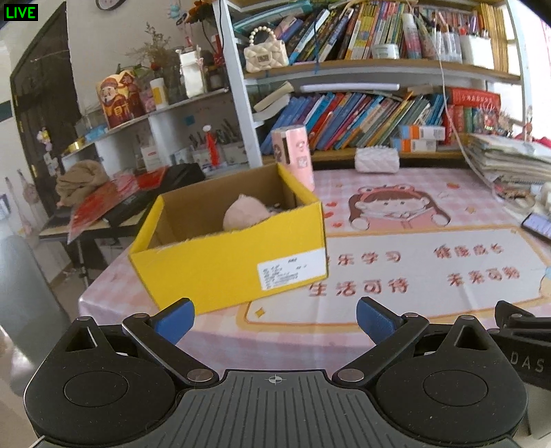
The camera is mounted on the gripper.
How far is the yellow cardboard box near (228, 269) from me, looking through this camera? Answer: Its depth is about 300 mm.
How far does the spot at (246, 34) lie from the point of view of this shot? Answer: Looks like 617 mm.
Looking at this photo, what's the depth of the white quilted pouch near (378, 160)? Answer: Around 621 mm.
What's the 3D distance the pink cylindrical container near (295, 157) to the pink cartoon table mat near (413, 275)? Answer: Around 361 mm, point to point.
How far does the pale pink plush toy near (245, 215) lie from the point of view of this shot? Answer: 377 mm from the camera.
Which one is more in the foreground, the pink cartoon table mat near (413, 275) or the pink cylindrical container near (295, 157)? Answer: It's the pink cartoon table mat.
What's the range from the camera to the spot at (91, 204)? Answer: I'd say 818 mm.
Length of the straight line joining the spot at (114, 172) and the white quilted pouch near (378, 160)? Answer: Close to 1174 mm.
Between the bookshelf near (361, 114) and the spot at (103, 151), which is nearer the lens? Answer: The bookshelf near (361, 114) is nearer.
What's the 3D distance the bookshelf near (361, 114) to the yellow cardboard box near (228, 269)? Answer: My estimate is 660 mm.
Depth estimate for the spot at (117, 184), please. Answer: I'd estimate 880 mm.
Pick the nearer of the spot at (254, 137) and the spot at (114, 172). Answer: The spot at (254, 137) is nearer.
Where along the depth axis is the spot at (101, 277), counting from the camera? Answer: Somewhere near 451 mm.
